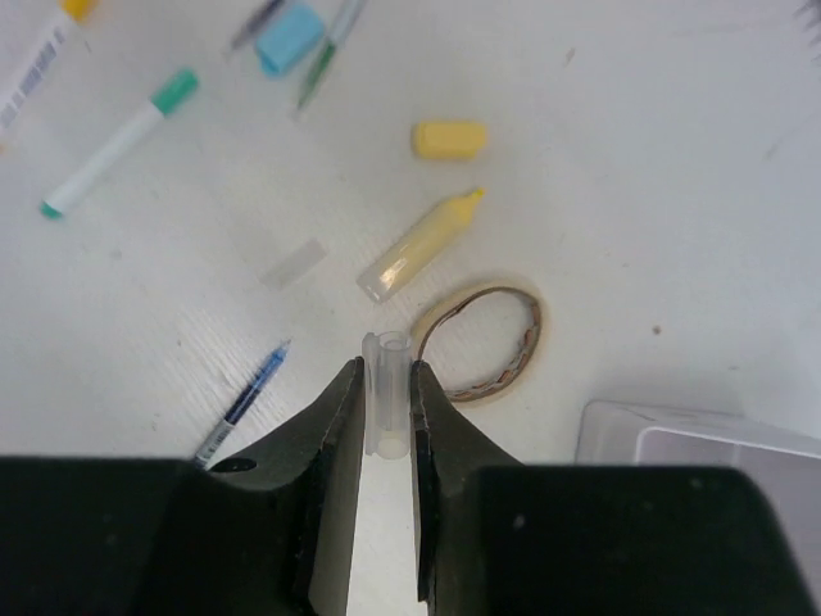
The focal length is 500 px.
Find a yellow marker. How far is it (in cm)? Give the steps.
Position in the image: (449, 218)
Endpoints: (368, 294), (482, 189)
Size in pixels = √((482 - 368)² + (294 - 189)²) = 155 px
Actual size ≈ 10.4 cm
Depth = focal length · actual size / size in pixels = 500 · 10.4 / 155 = 33.5 cm
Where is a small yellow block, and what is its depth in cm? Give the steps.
Position in the image: (438, 140)
Endpoints: (413, 140), (486, 140)
Size in pixels = 486 - 413 = 73 px
Actual size ≈ 4.7 cm
Depth = focal length · actual size / size in pixels = 500 · 4.7 / 73 = 32.2 cm
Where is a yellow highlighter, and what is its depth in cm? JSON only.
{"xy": [35, 64], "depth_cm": 29.0}
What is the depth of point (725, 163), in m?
0.37
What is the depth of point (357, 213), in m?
0.33
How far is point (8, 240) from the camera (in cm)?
30.2
